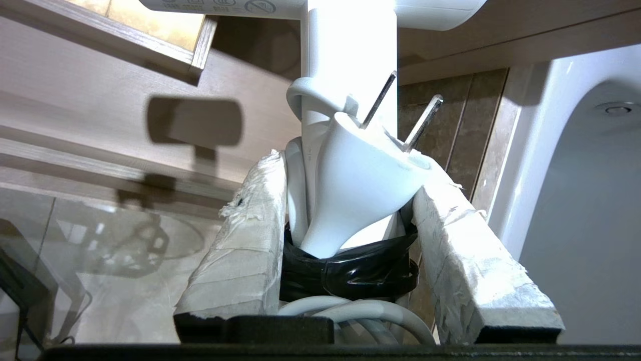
**Quick one: depth of the point at (57, 316)? (Unit: centimeters)**
~76.8 centimeters

**How far back from the point at (56, 170) is the point at (192, 215) along the optical axis? (Unit: centimeters)**
~15.6 centimeters

**I want to know how far the point at (86, 221) is from the camera. (Unit: centimeters)**
~77.5 centimeters

**distance camera the point at (80, 182)
(Unit: centimeters)**
~74.7 centimeters

**Can you tell how far the point at (121, 207) is from the camera? (Unit: centimeters)**
~80.3 centimeters

**Need depth of the point at (23, 251) from the camera. (Unit: centimeters)**
~72.9 centimeters

